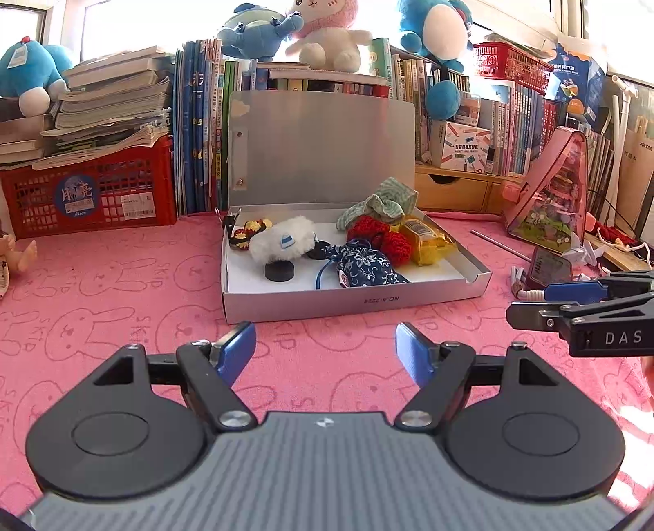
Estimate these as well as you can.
> Farther one, the blue floral pouch near (x=364, y=266) or the green striped cloth near (x=384, y=204)?
green striped cloth
> How far from the camera would you say the yellow packet near (x=427, y=241) is, in m? Digits only.
0.365
> Figure out whether the silver box near (x=352, y=304) or the point at (x=96, y=192) is nearer the camera.
silver box near (x=352, y=304)
> Could you check if the point at (x=573, y=235) is closer to the camera than 0.21 m?
no
> Need the farther of the pink triangular case near (x=550, y=192) and the black disc near (x=279, y=271) from the camera.
pink triangular case
> What's the range from the camera to the white fluffy toy near (x=282, y=243), in m? Digits only.
0.332
> Camera-to-point at (x=429, y=221) range, in m? Digits only.
0.453
> Estimate how far from the lens the point at (x=291, y=273) is. (Unit: m) Digits only.
0.342
